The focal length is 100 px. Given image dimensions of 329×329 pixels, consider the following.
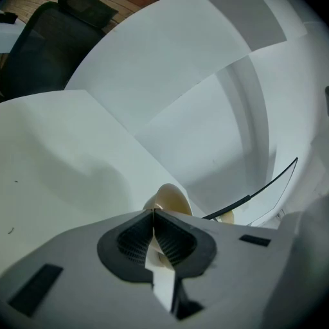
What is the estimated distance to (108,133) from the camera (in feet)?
0.861

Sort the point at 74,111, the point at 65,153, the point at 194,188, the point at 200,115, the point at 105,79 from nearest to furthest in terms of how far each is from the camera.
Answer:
the point at 65,153 → the point at 74,111 → the point at 105,79 → the point at 200,115 → the point at 194,188

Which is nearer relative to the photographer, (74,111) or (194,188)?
(74,111)

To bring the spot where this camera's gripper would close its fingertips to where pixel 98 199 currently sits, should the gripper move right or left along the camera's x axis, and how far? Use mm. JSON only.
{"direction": "left", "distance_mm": 108}

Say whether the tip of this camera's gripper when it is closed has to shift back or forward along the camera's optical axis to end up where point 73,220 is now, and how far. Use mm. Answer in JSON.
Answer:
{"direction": "back", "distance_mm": 21}

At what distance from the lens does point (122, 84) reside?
0.274 metres

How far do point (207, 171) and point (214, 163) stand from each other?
0.094 m

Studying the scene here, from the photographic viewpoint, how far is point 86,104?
0.224m

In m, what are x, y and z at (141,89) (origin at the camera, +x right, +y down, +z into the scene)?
(-0.076, -0.278, 0.297)

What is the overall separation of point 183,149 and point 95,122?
0.554 meters

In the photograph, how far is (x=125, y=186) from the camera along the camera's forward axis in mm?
223

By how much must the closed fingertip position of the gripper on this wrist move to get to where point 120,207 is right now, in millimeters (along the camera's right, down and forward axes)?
(-81, 39, 67)

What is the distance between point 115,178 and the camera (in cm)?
20.7

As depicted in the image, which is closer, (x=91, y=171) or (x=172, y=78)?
(x=91, y=171)

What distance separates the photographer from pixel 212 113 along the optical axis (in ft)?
1.772

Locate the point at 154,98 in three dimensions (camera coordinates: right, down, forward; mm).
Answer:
(-32, -249, 323)

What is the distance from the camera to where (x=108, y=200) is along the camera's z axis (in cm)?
16.1

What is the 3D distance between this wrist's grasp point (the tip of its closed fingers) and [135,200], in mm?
137

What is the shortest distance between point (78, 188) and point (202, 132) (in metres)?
0.672

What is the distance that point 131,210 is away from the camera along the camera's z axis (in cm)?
19.8

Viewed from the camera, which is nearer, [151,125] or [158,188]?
[158,188]

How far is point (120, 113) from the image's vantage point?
334 mm

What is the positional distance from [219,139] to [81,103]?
0.782m

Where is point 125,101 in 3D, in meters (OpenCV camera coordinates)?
(-0.146, -0.245, 0.312)

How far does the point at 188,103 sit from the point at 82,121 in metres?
0.523

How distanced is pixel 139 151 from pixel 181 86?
0.988 ft

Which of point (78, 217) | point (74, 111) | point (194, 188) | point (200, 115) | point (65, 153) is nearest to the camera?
point (78, 217)
